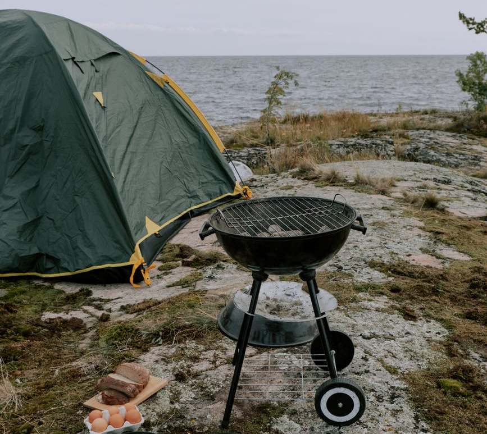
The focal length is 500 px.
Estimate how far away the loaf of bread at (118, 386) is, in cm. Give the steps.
Edges: (99, 380), (142, 390)
Physical span ~ 25.3 cm
Span in the image = sqrt((142 - 99)**2 + (390 - 380)**2) = 44 px
Depth = focal length * physical span / span in the image = 500 * 25.3 / 44 = 287.5 cm
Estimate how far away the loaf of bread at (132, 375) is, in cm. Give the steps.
Edges: (118, 365), (148, 381)
Physical span ~ 20.6 cm
Span in the image = sqrt((148 - 118)**2 + (381 - 365)**2) = 34 px
Depth = focal length * physical span / span in the image = 500 * 20.6 / 34 = 302.9 cm
